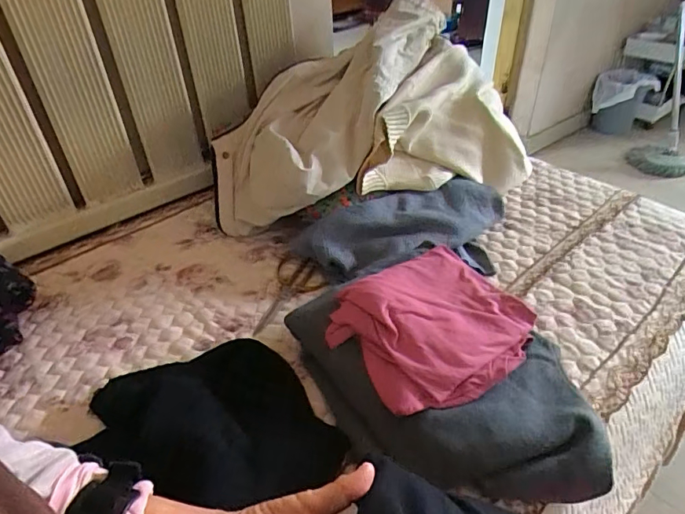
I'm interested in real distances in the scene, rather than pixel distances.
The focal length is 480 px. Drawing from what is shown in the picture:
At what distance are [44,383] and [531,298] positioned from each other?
2.211ft

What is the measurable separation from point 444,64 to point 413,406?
0.633 m

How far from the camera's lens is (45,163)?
748mm

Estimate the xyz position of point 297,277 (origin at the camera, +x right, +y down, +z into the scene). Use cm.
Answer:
(-7.3, 3.2, 76.7)

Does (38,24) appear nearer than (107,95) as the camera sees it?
Yes

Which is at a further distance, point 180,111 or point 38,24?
point 180,111

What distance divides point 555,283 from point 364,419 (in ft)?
1.321

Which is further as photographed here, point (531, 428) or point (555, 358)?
point (555, 358)

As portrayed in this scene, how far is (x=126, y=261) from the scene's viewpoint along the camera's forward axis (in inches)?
30.91

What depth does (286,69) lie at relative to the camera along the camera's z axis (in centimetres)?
94.5

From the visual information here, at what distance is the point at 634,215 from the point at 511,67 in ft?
4.171

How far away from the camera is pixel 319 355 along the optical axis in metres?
0.587

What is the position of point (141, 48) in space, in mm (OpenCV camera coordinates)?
(-316, -328, 749)

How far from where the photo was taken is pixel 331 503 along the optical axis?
332mm

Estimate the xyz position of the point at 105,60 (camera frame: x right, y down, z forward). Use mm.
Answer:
(-358, -297, 720)

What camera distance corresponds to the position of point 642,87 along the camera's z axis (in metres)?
2.334

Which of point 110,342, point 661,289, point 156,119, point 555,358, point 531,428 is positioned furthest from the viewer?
point 156,119

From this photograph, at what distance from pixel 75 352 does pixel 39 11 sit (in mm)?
476

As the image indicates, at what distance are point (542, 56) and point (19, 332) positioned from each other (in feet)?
6.285

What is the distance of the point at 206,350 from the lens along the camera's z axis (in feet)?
2.106

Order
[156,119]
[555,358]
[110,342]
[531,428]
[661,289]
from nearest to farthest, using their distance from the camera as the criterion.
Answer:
1. [531,428]
2. [555,358]
3. [110,342]
4. [661,289]
5. [156,119]

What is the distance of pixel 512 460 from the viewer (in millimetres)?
476

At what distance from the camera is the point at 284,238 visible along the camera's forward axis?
0.794 m
